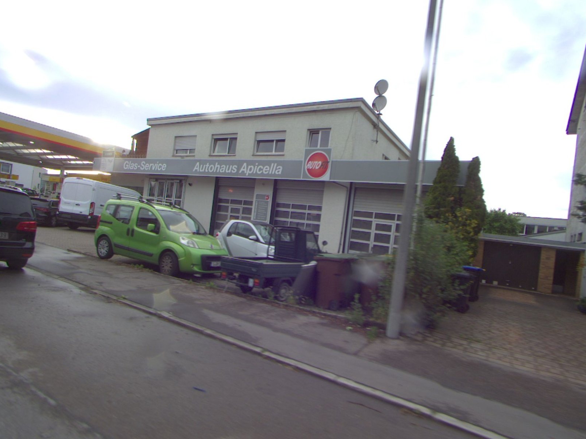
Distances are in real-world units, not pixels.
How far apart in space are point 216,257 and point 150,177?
17130 mm

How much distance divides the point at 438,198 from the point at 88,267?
445 inches

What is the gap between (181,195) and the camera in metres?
27.2

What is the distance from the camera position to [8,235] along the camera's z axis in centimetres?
671

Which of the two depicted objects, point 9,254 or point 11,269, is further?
point 11,269

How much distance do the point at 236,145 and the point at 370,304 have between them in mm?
19002

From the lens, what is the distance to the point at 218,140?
2197cm

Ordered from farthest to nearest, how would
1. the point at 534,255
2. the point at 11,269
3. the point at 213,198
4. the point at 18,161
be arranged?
the point at 18,161
the point at 213,198
the point at 534,255
the point at 11,269

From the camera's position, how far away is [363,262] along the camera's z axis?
7542 millimetres

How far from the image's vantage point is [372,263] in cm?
746

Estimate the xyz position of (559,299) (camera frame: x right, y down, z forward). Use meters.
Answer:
(11.50, 3.34, 15.71)

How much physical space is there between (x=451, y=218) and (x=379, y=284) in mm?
5594

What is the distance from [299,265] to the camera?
832 centimetres

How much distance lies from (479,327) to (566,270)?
1550cm

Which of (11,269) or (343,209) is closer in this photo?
(11,269)

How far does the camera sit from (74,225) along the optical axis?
18386 mm

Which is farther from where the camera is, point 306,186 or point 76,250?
point 306,186

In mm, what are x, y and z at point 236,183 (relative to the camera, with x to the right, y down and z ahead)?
(-3248, -1998, 20773)

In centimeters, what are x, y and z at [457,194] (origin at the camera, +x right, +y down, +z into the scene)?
(594, -86, 1316)

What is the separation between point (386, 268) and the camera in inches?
290

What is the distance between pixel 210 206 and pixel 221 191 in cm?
109

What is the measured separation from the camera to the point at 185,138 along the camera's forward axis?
23085 millimetres

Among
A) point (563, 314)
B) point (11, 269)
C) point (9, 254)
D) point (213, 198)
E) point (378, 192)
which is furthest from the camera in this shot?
point (213, 198)
